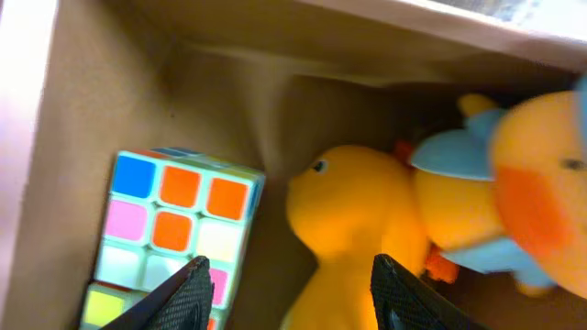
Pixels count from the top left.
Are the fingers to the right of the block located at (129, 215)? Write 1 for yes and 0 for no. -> 1
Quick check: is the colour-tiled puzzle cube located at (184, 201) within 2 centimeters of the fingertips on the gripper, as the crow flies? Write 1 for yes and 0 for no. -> 0
